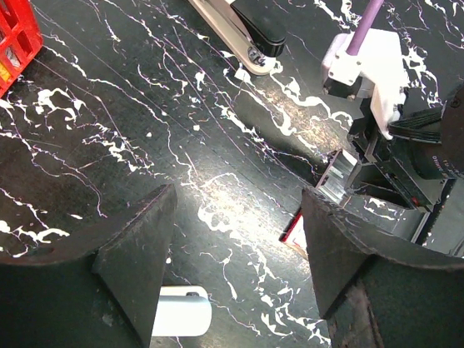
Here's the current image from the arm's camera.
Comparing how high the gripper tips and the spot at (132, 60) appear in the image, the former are lower.
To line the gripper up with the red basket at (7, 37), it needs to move 17.6 cm to the left.
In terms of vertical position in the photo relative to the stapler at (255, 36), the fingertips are further down.
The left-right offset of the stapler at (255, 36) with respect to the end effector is 1.5 cm to the right.
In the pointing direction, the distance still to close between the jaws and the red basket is 14.0 cm.
